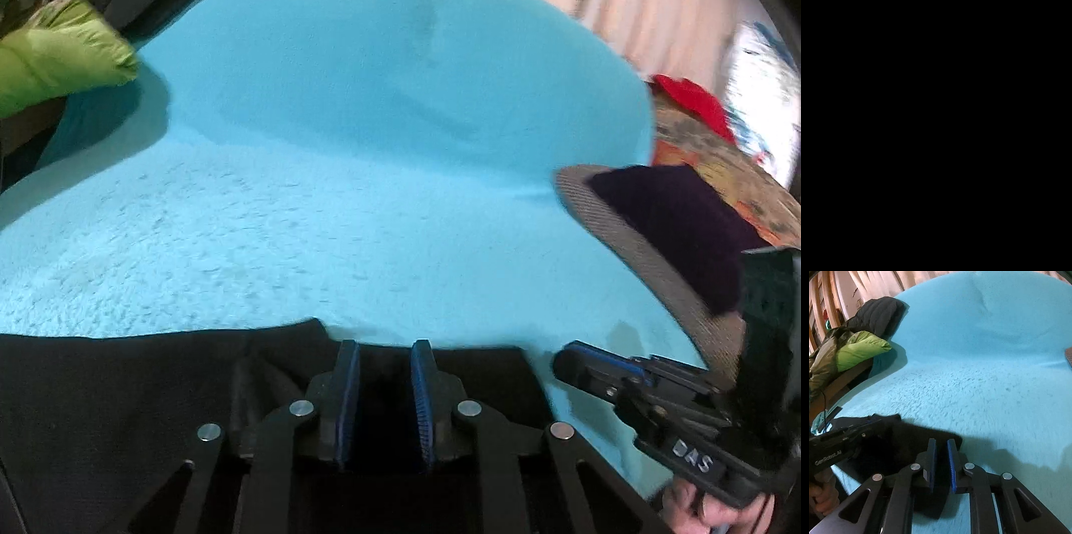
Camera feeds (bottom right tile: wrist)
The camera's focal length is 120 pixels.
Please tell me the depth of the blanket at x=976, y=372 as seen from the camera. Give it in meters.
0.388 meters
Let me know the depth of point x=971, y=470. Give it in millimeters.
71 millimeters
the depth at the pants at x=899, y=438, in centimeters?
19.2 centimeters
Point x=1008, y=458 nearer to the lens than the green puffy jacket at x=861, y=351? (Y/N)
Y
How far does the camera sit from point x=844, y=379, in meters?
0.545 meters
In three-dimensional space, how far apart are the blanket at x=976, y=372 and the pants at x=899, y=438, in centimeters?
31.4 centimeters
